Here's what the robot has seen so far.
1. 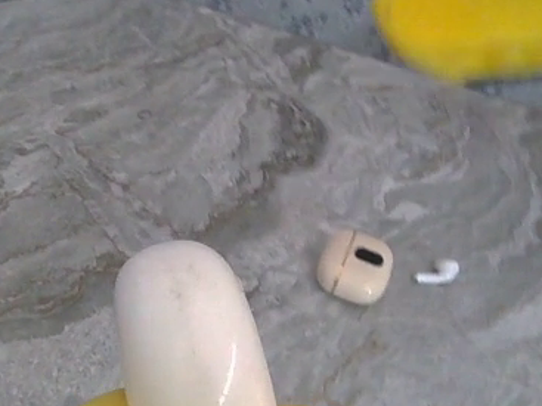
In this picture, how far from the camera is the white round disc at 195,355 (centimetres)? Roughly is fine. Maybe 7cm.
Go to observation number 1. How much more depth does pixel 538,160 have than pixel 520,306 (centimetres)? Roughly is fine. Pixel 538,160 is 14cm farther back.
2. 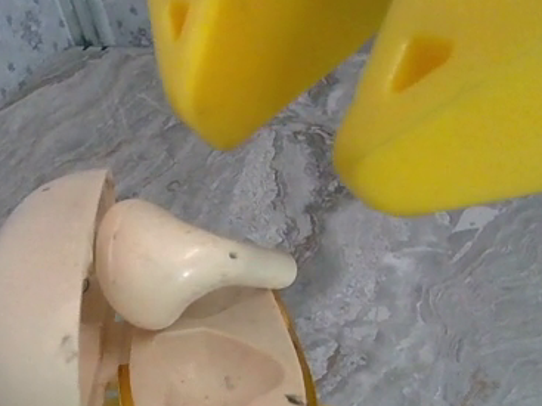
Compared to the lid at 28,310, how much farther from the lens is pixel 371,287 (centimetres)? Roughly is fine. by 33cm
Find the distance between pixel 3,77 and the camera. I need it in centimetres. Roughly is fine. I'd estimate 65cm.
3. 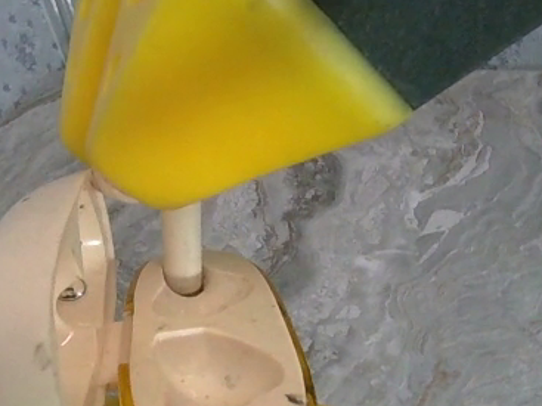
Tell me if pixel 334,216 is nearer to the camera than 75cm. Yes.
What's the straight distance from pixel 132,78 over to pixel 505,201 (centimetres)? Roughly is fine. Straight line: 44cm.
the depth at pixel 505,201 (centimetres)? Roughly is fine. The camera is 46cm from pixel 505,201.
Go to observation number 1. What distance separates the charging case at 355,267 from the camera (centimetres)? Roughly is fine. Roughly 37cm.
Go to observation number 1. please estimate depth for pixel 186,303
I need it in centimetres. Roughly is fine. Maybe 8cm.
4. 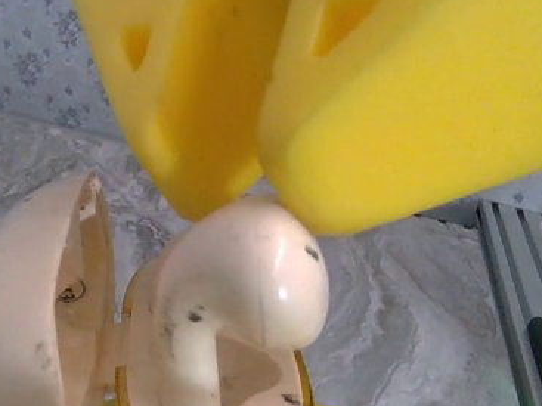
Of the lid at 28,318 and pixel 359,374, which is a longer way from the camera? Pixel 359,374 is more distant.
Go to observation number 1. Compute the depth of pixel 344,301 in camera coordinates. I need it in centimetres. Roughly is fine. Roughly 38cm from the viewpoint.
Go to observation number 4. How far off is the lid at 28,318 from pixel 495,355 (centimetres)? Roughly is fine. approx 52cm
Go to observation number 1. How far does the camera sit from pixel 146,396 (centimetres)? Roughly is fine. About 7cm.
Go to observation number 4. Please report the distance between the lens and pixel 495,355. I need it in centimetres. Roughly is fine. 52cm from the camera.
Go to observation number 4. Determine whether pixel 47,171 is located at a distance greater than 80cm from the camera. No.
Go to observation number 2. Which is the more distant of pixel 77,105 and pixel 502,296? It's pixel 77,105.
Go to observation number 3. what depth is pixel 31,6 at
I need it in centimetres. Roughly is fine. It's 72cm away.
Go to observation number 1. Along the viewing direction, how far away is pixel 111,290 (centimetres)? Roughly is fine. 35cm.
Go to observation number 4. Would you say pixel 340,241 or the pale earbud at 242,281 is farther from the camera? Pixel 340,241 is further.
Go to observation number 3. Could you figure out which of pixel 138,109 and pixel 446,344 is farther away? Farther: pixel 446,344
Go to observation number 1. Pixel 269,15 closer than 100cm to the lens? Yes.
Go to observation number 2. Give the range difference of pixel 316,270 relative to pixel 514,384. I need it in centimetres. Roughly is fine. Something like 7cm.
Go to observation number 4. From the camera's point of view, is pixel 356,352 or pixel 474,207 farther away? I think pixel 474,207.
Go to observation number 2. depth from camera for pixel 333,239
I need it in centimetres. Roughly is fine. 42cm.
